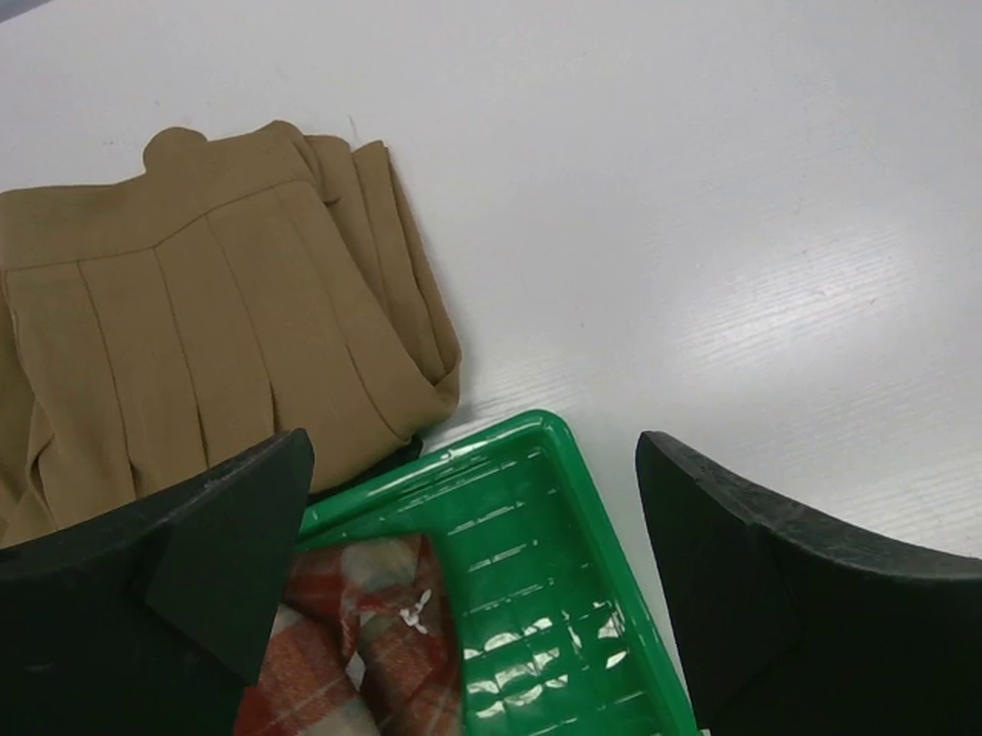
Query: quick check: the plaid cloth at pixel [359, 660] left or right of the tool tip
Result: Left.
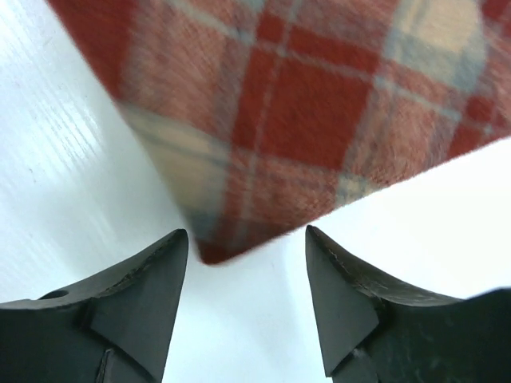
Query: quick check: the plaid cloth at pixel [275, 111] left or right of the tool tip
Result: Right.
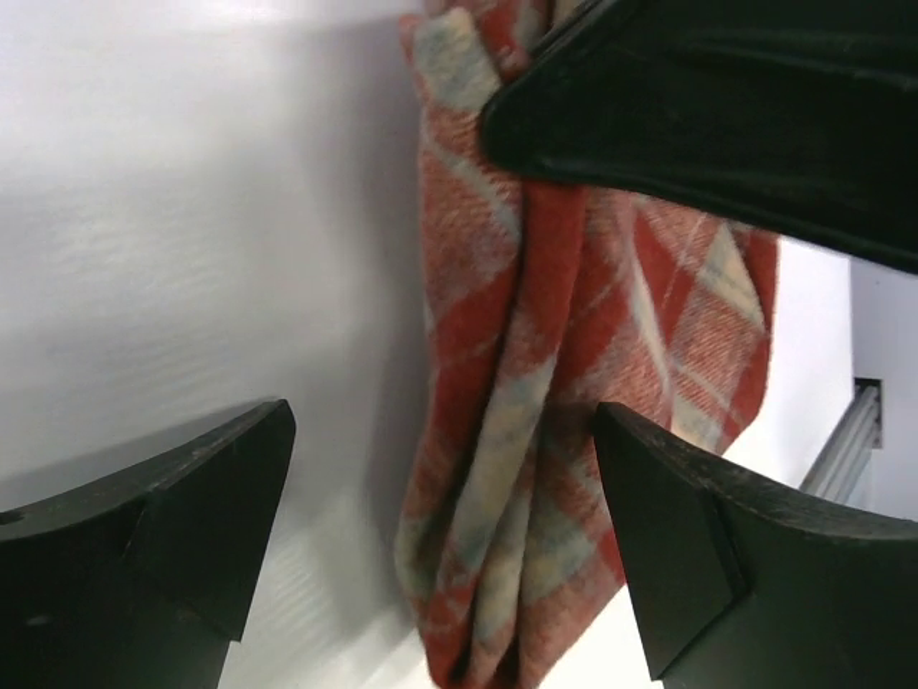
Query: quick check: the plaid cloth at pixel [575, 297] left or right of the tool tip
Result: Right.
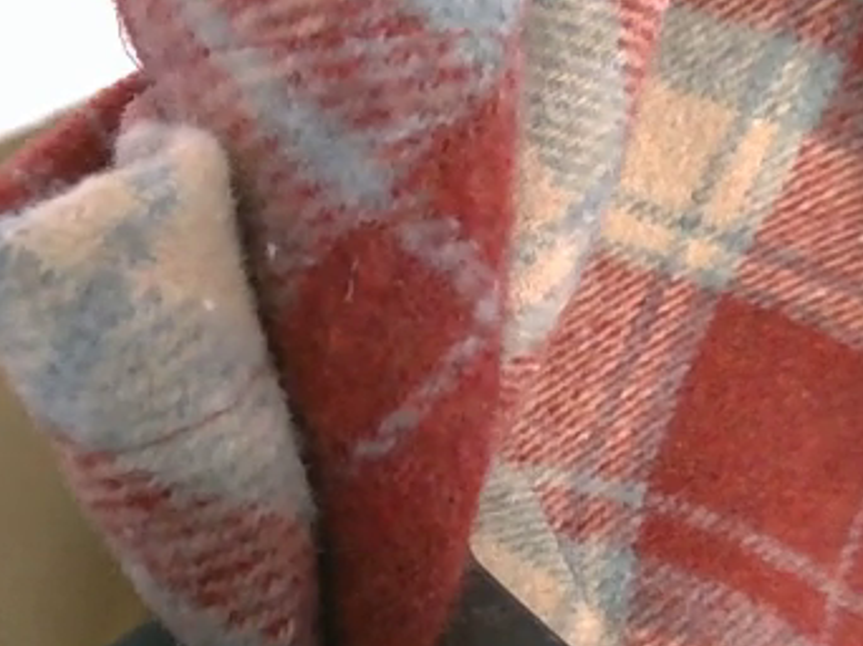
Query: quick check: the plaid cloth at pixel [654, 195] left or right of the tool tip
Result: Right.
